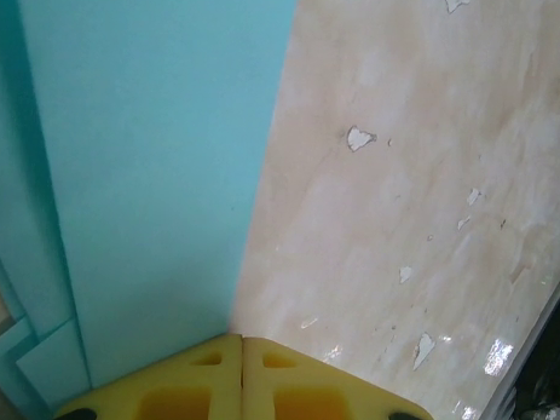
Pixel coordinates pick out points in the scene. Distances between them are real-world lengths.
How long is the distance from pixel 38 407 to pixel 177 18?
0.187ft

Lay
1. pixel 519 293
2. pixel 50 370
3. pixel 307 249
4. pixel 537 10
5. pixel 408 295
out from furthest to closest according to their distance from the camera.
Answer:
pixel 519 293, pixel 537 10, pixel 408 295, pixel 307 249, pixel 50 370

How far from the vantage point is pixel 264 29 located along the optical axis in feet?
0.233

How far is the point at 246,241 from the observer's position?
0.272 ft

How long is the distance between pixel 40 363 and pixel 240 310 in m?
0.040

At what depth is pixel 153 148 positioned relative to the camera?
0.062 meters

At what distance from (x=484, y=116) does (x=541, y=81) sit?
5.7 cm

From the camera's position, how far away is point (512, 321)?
0.863 feet

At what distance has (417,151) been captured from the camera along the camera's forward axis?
13.4cm

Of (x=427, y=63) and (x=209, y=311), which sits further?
(x=427, y=63)

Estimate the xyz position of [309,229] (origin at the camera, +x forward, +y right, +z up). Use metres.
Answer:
(0.105, 0.006, -0.004)

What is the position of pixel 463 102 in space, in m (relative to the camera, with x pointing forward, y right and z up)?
(0.149, 0.056, 0.033)

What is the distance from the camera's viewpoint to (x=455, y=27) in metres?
0.133

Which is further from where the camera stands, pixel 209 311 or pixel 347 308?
pixel 347 308

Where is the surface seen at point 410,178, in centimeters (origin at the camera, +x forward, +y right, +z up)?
(13.5, 3.6, 0.9)

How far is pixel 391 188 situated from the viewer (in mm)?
128

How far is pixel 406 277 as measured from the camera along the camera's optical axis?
150 millimetres

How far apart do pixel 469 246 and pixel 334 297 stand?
0.284 feet

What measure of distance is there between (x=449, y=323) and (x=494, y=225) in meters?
0.045

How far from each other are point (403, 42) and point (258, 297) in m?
0.069

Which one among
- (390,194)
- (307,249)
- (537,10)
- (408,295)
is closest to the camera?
(307,249)

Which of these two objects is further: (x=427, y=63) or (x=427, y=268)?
(x=427, y=268)

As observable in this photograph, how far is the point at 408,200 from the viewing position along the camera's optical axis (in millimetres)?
137
